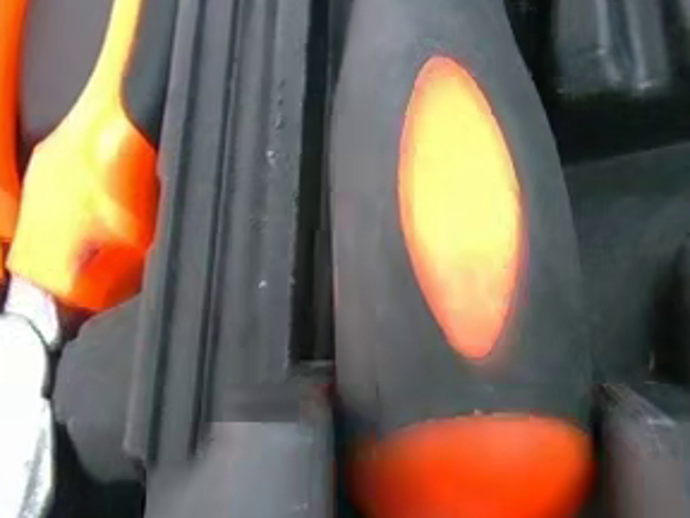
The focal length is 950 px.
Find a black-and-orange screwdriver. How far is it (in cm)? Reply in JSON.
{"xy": [458, 303], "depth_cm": 7.7}
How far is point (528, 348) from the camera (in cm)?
7.7
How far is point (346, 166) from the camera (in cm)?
8.7
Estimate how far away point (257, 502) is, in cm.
6.5
